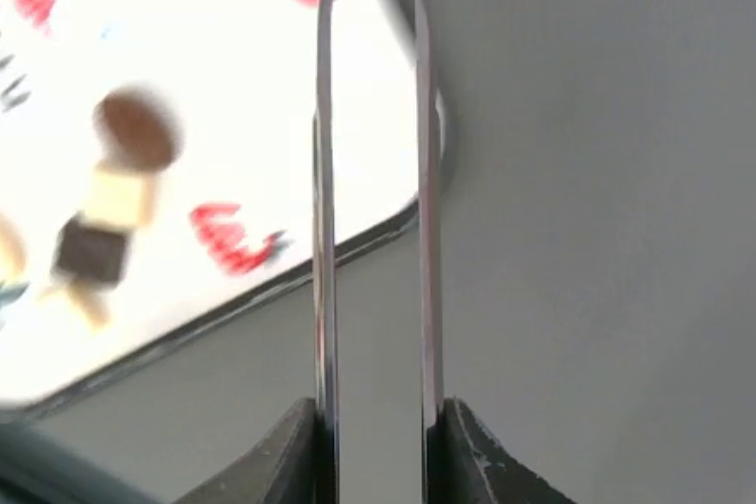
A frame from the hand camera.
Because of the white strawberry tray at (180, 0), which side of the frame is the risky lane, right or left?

Left.

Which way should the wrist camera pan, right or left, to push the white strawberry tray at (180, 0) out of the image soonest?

Right.

